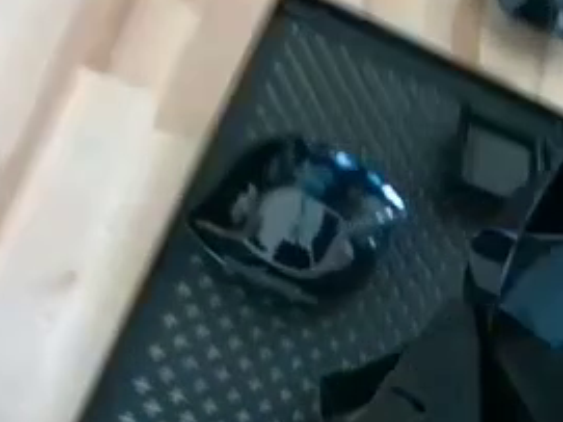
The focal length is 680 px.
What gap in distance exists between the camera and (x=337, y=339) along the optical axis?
34.8 centimetres

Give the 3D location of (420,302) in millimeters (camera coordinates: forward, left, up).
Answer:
(366, -77, -51)

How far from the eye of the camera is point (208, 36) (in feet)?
1.318

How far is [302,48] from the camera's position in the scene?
1.351 ft

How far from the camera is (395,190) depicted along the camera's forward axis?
386mm

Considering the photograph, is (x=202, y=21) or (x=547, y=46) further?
(x=547, y=46)

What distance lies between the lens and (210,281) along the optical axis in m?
0.345

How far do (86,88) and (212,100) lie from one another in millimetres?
63

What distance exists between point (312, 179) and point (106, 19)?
0.144 meters

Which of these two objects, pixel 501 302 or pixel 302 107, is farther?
pixel 302 107

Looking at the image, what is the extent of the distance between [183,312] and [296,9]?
0.654 feet

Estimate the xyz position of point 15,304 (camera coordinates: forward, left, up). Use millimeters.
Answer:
(326, 114, -41)

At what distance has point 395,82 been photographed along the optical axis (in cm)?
41.9

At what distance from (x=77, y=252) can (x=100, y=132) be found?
0.212 feet

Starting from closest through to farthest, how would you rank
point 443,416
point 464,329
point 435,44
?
1. point 443,416
2. point 464,329
3. point 435,44

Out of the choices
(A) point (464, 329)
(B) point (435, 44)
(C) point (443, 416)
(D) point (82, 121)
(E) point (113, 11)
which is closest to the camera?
(C) point (443, 416)

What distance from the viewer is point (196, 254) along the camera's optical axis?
348 mm

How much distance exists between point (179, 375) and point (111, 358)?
3.1 cm

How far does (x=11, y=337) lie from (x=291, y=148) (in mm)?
157

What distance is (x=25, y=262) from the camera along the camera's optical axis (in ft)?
1.096

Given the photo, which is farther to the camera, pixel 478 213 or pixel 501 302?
pixel 478 213

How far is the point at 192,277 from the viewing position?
1.131ft

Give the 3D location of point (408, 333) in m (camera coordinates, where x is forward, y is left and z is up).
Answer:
(0.358, -0.069, -0.066)
